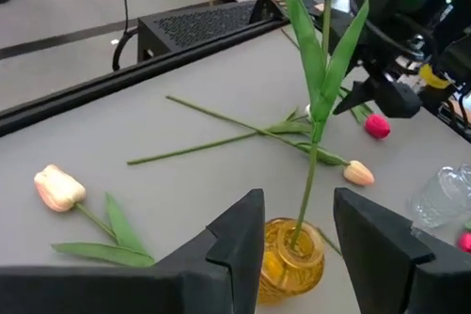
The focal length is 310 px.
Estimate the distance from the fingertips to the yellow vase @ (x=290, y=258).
approx 17cm
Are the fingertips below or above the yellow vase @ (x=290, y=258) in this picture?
above
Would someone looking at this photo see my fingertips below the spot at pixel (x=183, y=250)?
no
